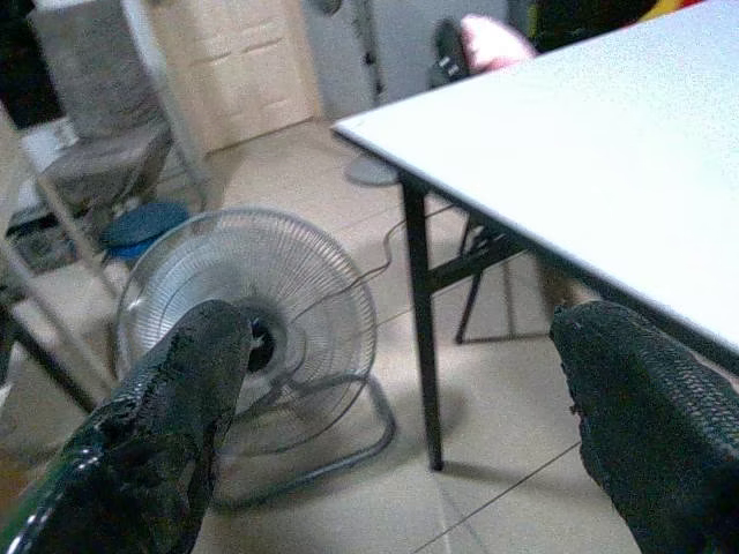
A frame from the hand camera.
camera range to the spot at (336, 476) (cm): 89.8
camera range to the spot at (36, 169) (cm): 102.8
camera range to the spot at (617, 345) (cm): 7.7
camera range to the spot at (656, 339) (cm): 7.5
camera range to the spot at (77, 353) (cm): 85.1
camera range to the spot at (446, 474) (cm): 86.7
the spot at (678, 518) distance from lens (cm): 6.5
